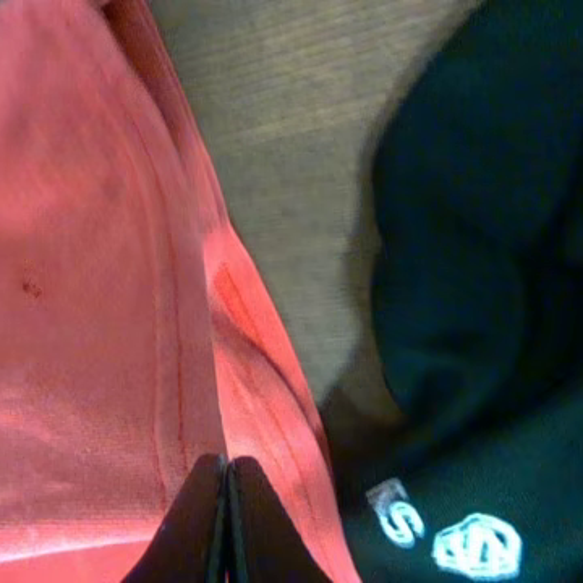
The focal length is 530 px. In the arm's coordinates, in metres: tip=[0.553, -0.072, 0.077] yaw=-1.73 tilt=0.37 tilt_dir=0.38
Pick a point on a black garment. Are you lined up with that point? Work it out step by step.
Black garment: pixel (562, 161)
Where the gripper would land: (272, 372)
Gap right in the image ≈ 0.079 m
Gap up in the image ≈ 0.065 m
Image right, in the arm's axes = (cos(yaw), sin(yaw)) = (cos(-1.73), sin(-1.73)) = (-0.159, -0.987)
Image up, in the arm's axes = (-sin(yaw), cos(yaw)) = (0.987, -0.159)
Move = gap right × image right + gap up × image up = 0.079 × (-0.159, -0.987) + 0.065 × (0.987, -0.159) = (0.052, -0.088) m
New position = tip + move = (0.553, -0.072) + (0.052, -0.088) = (0.605, -0.160) m
Distance to move = √(0.052² + (-0.088)²) = 0.102 m
Lined up (within 0.02 m)? 0.102 ≥ 0.02, so no
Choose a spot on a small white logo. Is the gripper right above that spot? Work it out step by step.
Small white logo: pixel (476, 551)
Where the gripper would land: (272, 372)
Gap right in the image ≈ 0.061 m
Gap up in the image ≈ -0.043 m
Image right, in the arm's axes = (cos(yaw), sin(yaw)) = (cos(-1.73), sin(-1.73)) = (-0.159, -0.987)
Image up, in the arm's axes = (-sin(yaw), cos(yaw)) = (0.987, -0.159)
Move = gap right × image right + gap up × image up = 0.061 × (-0.159, -0.987) + (-0.043) × (0.987, -0.159) = (-0.052, -0.053) m
New position = tip + move = (0.553, -0.072) + (-0.052, -0.053) = (0.501, -0.125) m
Distance to move = √((-0.052)² + (-0.053)²) = 0.074 m
Lined up (within 0.02 m)? 0.074 ≥ 0.02, so no
